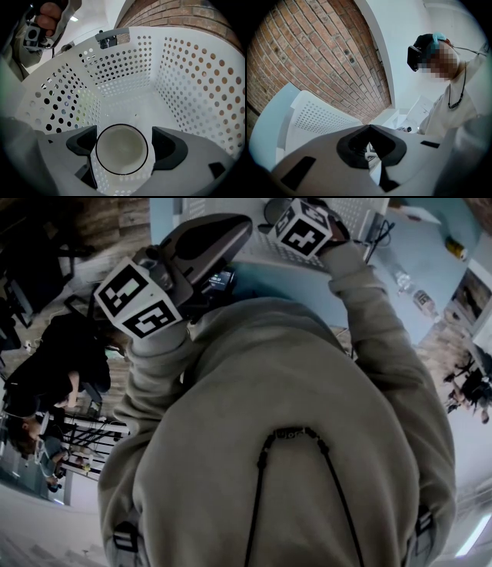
1. What is the direct line distance between pixel 72,63 and the basket near 125,65, in centimeters?
14.2 centimeters
2. Which object has the greater depth, pixel 110,120 or the basket near 125,65?
pixel 110,120
3. Please verify whether the lens is less than 60 centimeters from pixel 146,88. (yes/no)
yes
4. Checking: how far is pixel 72,63 from my camera right now, in centimeters?
10.3 centimeters
5. Pixel 117,116 is how far from pixel 162,84, in centimeters?
18.6 centimeters
6. Compute the depth of pixel 117,116 in camera coordinates. (in centimeters)
19.8 centimeters
